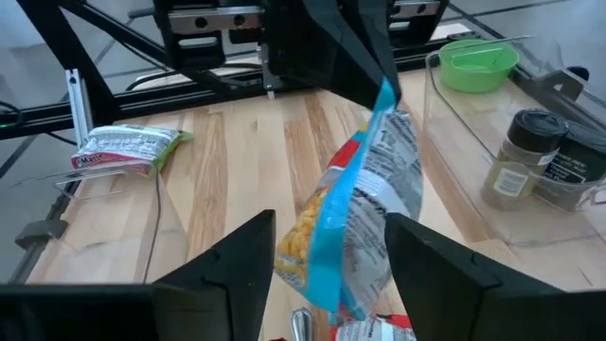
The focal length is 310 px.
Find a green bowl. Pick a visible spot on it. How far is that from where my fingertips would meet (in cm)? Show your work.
Where the fingertips would meet: at (333, 224), depth ≈ 10.9 cm
Green bowl: at (478, 62), depth ≈ 48.7 cm
Ahead = object depth − fingertip depth = 48.7 − 10.9 = 37.8 cm
Right of the fingertips ≈ 26.9 cm
Down from the fingertips ≈ -19.2 cm
Distance = √(ahead² + right² + down²) = √(37.8² + 26.9² + (-19.2)²) = 50.2 cm
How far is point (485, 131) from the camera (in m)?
0.447
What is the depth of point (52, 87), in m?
2.603
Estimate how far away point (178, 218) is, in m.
0.396
